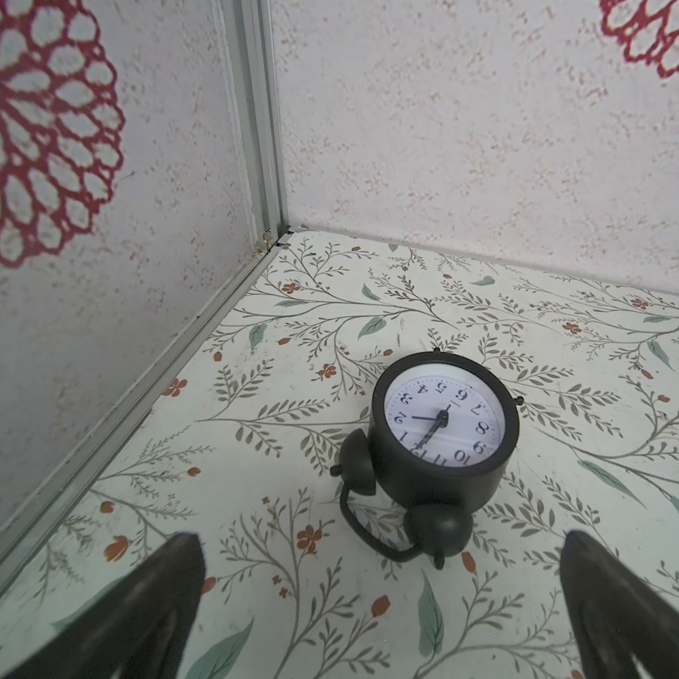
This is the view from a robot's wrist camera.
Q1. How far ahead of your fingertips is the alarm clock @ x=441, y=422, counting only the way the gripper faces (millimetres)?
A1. 92 millimetres.

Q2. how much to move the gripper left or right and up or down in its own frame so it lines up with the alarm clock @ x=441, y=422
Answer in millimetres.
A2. Right 26 millimetres, down 37 millimetres.

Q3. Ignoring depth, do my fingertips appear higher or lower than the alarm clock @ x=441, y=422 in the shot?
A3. Lower.

